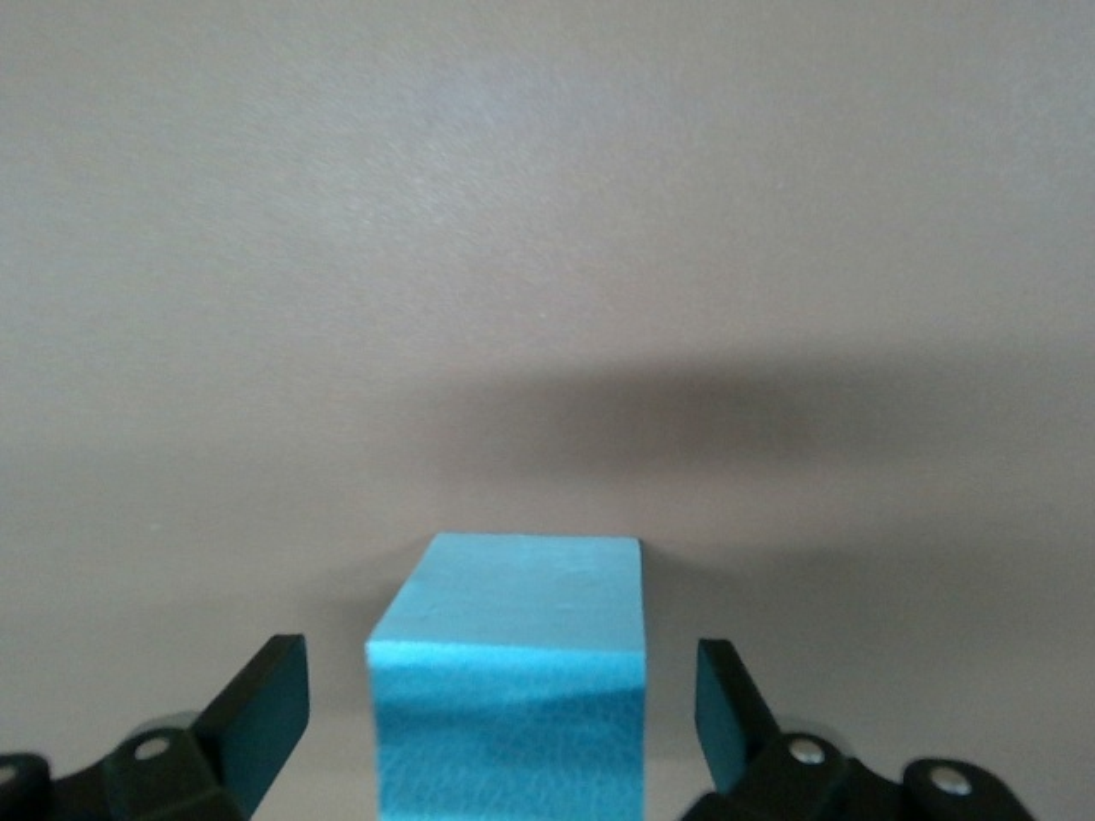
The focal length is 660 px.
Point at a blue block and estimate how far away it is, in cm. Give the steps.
Pixel: (507, 650)
Edges: (372, 677), (644, 677)
Apparent size = 644 - 372 = 272 px
Actual size: about 5.7 cm
Depth = focal length * actual size / apparent size = 660 * 5.7 / 272 = 13.8 cm
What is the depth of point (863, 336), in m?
0.179
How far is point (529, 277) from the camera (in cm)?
18.3
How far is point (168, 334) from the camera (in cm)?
19.4
